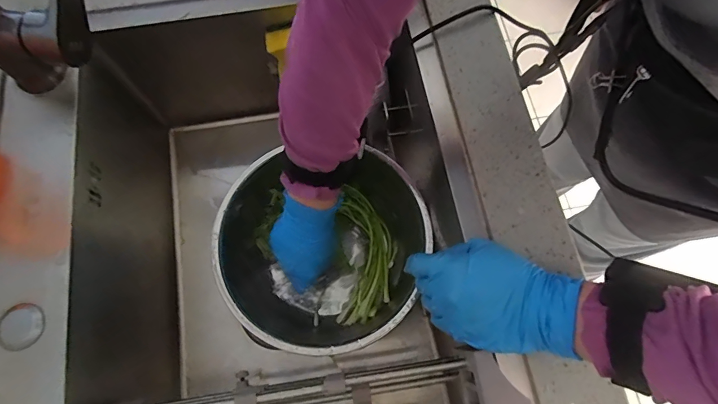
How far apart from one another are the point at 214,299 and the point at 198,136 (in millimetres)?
246

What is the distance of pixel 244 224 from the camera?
53.4 cm

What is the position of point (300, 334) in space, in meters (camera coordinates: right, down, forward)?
(-0.076, 0.172, 0.522)

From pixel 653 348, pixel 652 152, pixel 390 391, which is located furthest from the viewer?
pixel 652 152

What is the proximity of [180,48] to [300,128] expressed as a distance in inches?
10.33

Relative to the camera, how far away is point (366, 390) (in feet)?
1.290

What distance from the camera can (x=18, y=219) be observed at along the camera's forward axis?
0.378m

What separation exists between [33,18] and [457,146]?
389 mm

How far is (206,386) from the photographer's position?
521 millimetres

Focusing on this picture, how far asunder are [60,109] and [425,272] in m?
0.426

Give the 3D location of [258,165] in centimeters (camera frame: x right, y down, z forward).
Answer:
(-12.6, -4.6, 50.6)

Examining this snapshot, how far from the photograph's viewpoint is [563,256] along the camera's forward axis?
355mm

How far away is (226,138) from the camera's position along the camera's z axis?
634mm

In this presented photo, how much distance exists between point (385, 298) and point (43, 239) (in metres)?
0.367

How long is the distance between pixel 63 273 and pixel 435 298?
32.7 cm

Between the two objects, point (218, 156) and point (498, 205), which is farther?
point (218, 156)

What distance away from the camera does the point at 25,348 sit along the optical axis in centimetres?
33.8

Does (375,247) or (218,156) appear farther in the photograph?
(218,156)

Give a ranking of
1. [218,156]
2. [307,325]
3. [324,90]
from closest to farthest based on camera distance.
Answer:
[324,90] → [307,325] → [218,156]

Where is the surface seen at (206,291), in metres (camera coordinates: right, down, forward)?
(-0.214, 0.126, 0.567)

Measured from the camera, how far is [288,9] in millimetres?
461

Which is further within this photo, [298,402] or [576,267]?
[298,402]

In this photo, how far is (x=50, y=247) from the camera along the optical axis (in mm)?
366
